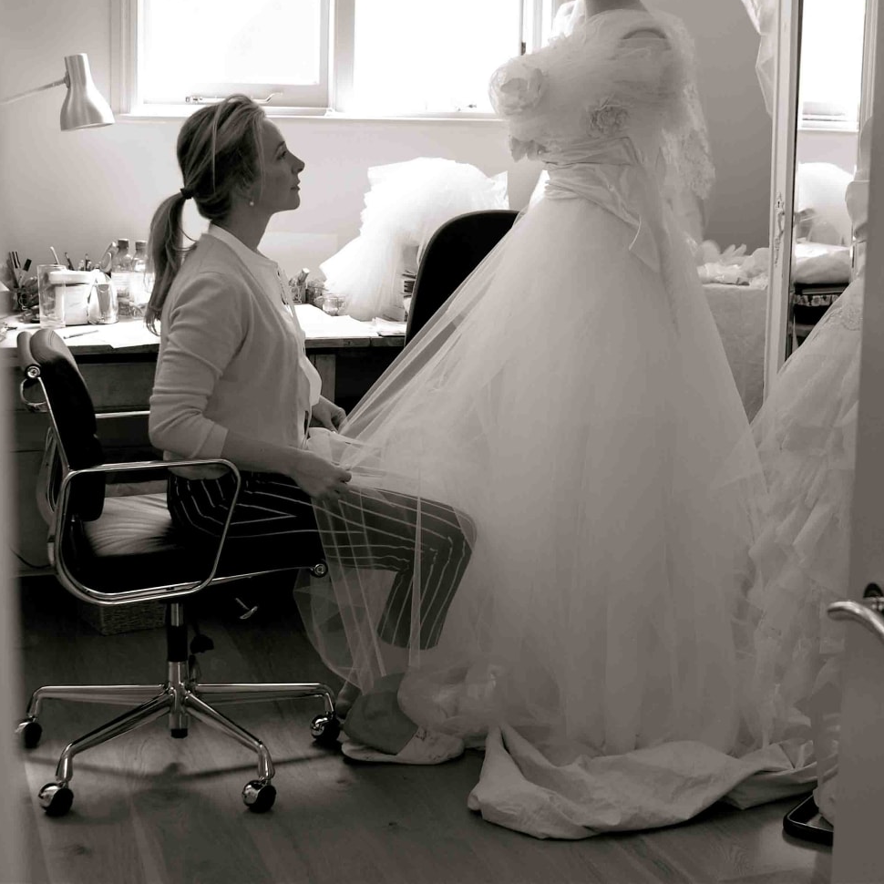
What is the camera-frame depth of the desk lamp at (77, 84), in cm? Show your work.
Edge pixels: (2, 104), (90, 65)
True size across the line of sight ≈ 25.1 cm
Apparent size = √((90 - 2)² + (104 - 65)²) = 96 px
Focal length ≈ 1440 px
Distance = focal length × true size / apparent size = 1440 × 25.1 / 96 = 376.5 cm
